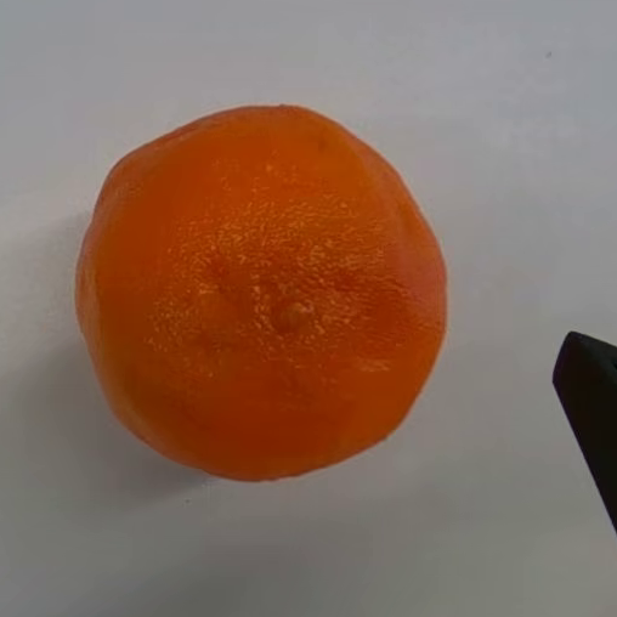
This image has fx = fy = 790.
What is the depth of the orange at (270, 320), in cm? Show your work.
Physical size ≈ 6.5 cm
Opposite edges: (203, 118), (319, 466)
Apparent size = sqrt((319 - 203)^2 + (466 - 118)^2) = 367 px
Depth = focal length * physical size / apparent size = 790 * 6.5 / 367 = 14.0 cm
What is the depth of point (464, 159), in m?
0.202
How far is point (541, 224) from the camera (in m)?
0.206
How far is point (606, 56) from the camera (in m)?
0.204
